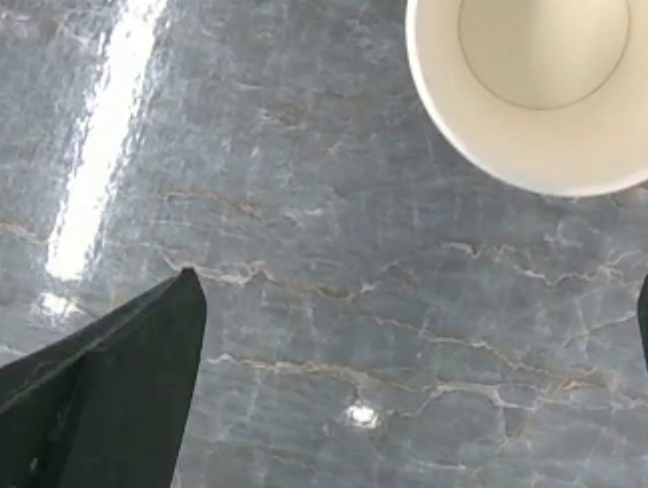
[request] How far apart are the point at (560, 308) and the point at (590, 161) in real space, point to point (metres)? Round it. Return JSON.
[reply] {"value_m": 0.12}
[request] Estimate depth: the point at (249, 85). (Unit: metres) Round it. Return JSON.
[reply] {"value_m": 0.32}
[request] Is the point at (177, 15) further away from the camera than the point at (416, 39)? Return JSON.
[reply] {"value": true}
[request] Between the point at (7, 448) and the point at (21, 79), how far is it (metres)? Round it. Return JSON.
[reply] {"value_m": 0.27}
